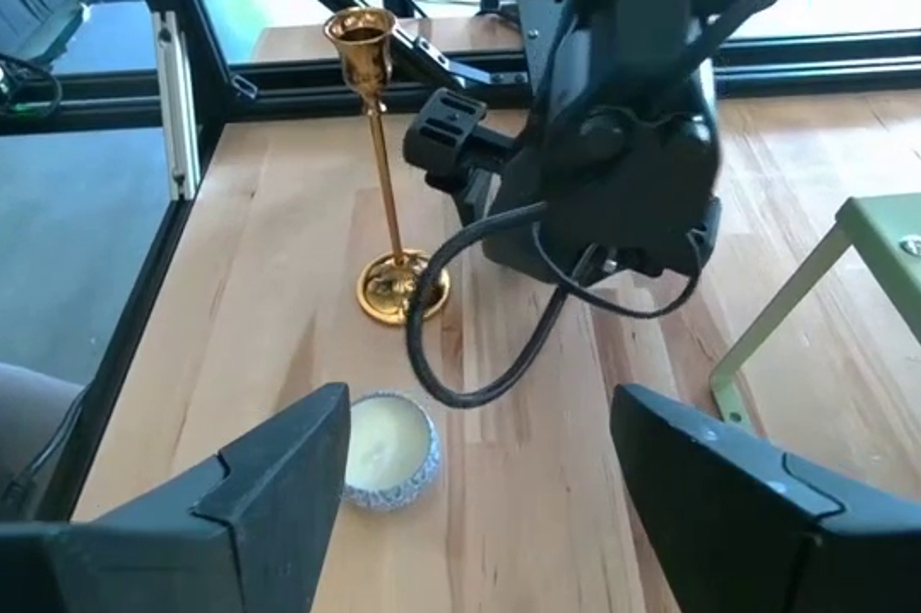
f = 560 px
Should the arm shift up or down, in the image from its camera, to be aimed at the gold candle stick holder at [356, 26]? Tell me briefly.
Answer:
The gripper should go up.
How far ahead of the fingertips, in the direction they point, is the gold candle stick holder at [356, 26]? Tell me briefly.
Answer:
Roughly 184 mm ahead of the tips.
I need to line up with the gold candle stick holder at [356, 26]. How far sideways? Tell me briefly.
Answer:
Best guess: 49 mm to the left.
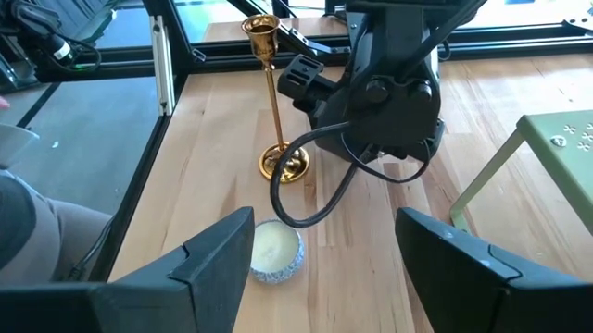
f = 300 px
Should the arm shift up or down, in the image from its camera, to be aimed at the gold candle stick holder at [260, 26]? Tell me briefly.
Answer:
The gripper should go up.
How far ahead of the fingertips, in the direction they point, is the gold candle stick holder at [260, 26]? Tell me briefly.
Answer:
Roughly 185 mm ahead of the tips.
I need to line up with the gold candle stick holder at [260, 26]. How far sideways? Tell me briefly.
Answer:
Best guess: 47 mm to the left.
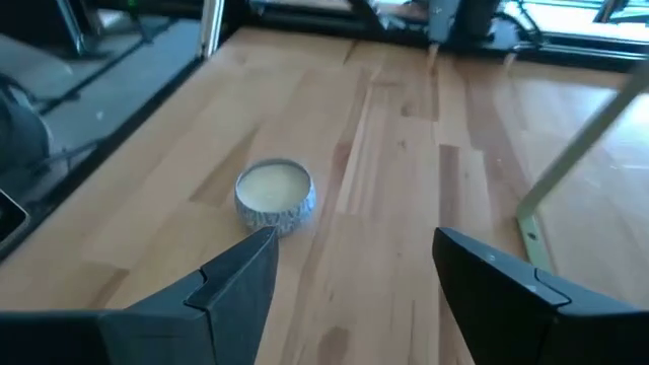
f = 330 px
How far ahead of the fingertips, in the direction they point, is the blue-patterned candle cup at [274, 187]? Tell me briefly.
Answer:
Roughly 144 mm ahead of the tips.
I need to line up with the low round cup at [287, 219]. How far sideways? Tell me briefly.
Answer:
Best guess: 43 mm to the left.
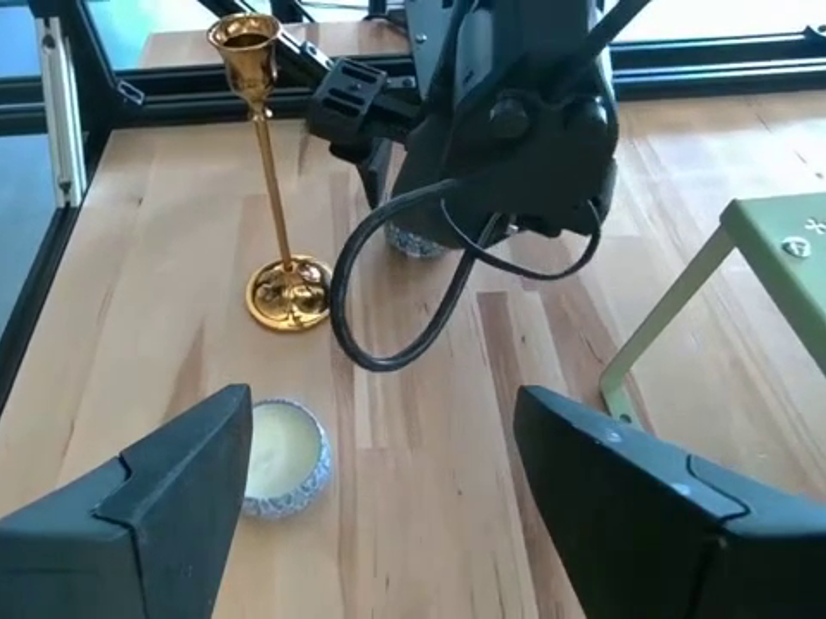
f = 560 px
How far ahead of the fingertips, in the direction they point, is the gold holder at [289, 282]? Tell me briefly.
Answer:
Roughly 278 mm ahead of the tips.
I need to line up with the gold holder at [289, 282]. How far sideways? Tell me briefly.
Answer:
Best guess: 48 mm to the left.
